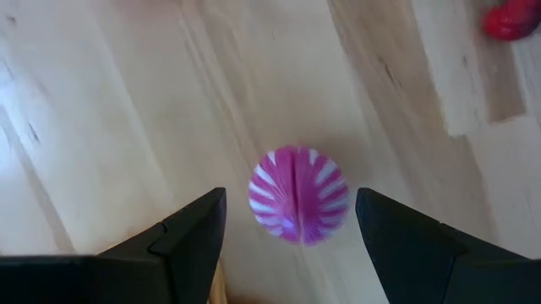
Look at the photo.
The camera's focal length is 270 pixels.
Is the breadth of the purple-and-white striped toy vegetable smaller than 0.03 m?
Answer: no
